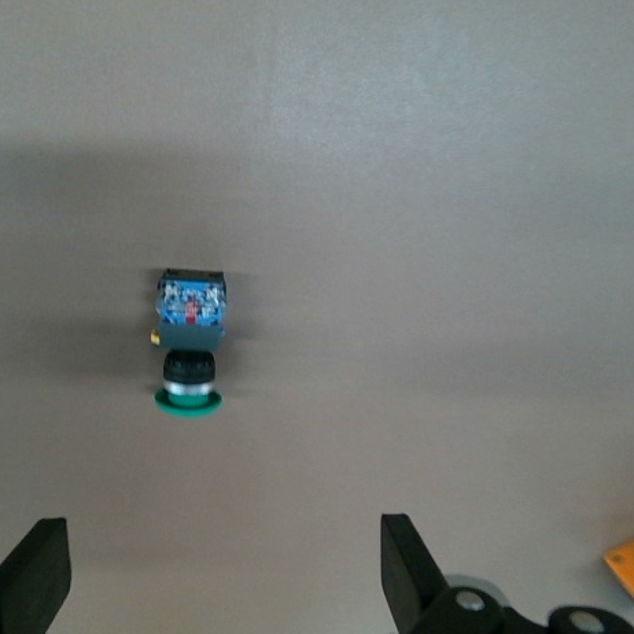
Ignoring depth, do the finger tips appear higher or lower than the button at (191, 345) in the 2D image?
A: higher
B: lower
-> B
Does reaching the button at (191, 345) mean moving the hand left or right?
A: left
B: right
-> A
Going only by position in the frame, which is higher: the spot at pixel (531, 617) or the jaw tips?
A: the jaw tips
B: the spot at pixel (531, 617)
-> A
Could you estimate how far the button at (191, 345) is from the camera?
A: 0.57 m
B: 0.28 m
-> B
